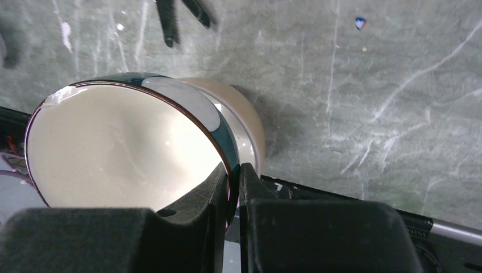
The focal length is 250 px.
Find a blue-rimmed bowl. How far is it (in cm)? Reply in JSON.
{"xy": [129, 139], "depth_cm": 14.8}
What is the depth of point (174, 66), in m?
0.236
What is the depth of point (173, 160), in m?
0.158
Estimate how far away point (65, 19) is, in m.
0.261
